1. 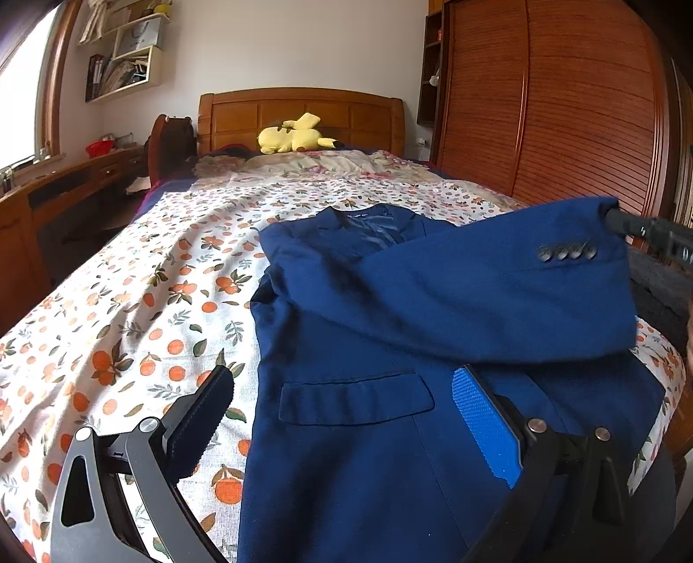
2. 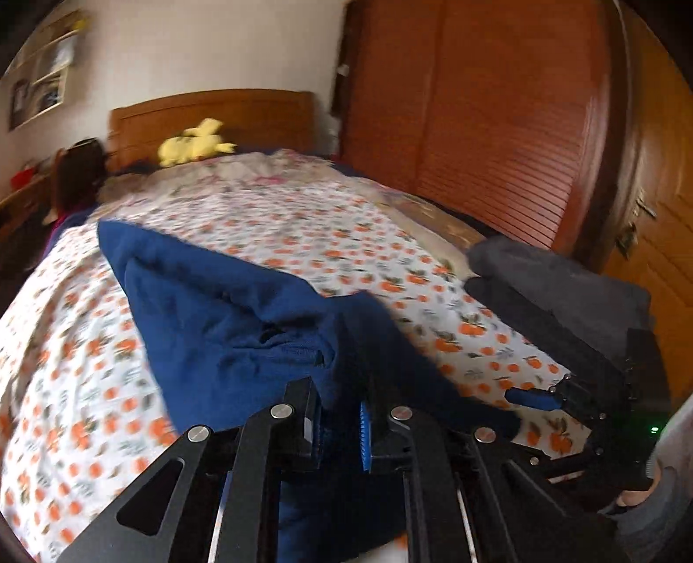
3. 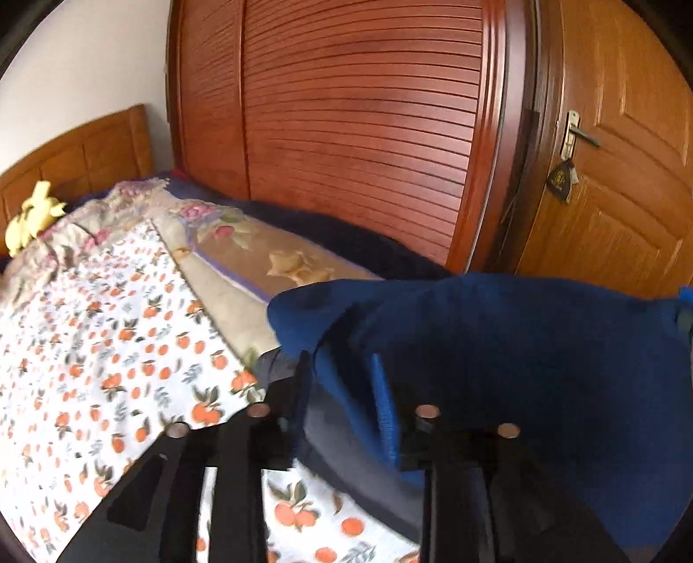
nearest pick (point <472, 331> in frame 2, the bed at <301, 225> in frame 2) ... point <472, 331> in frame 2
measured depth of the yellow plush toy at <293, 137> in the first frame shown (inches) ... 58.4
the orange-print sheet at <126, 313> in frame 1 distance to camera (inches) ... 10.2
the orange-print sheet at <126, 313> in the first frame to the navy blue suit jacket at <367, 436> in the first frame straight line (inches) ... 12.5
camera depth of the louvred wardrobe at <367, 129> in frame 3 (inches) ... 17.9
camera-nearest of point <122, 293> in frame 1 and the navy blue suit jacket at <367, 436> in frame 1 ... navy blue suit jacket at <367, 436> in frame 1
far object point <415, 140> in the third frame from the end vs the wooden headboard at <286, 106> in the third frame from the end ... point <415, 140> in the third frame from the end
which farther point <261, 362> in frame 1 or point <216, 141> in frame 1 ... point <216, 141> in frame 1
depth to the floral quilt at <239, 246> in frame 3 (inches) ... 19.3
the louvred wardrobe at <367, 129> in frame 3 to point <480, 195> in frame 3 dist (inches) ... 9.6
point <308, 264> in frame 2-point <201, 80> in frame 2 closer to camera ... point <308, 264> in frame 2
